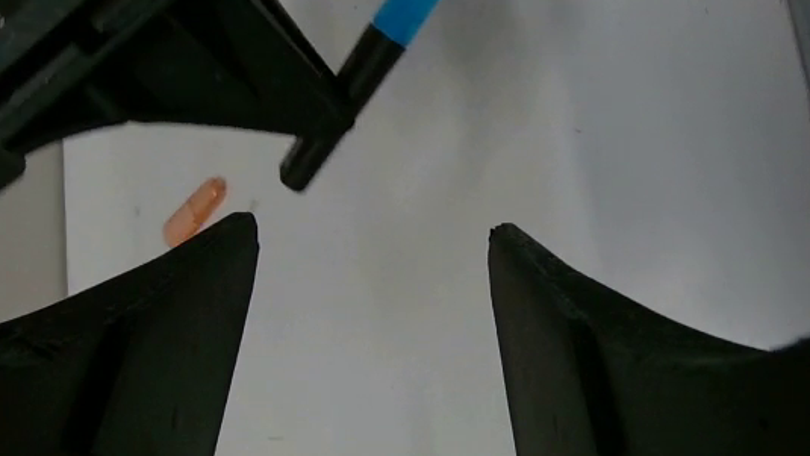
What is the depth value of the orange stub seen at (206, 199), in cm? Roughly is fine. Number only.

51

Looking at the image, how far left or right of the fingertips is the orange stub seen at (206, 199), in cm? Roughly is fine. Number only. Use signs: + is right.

-16

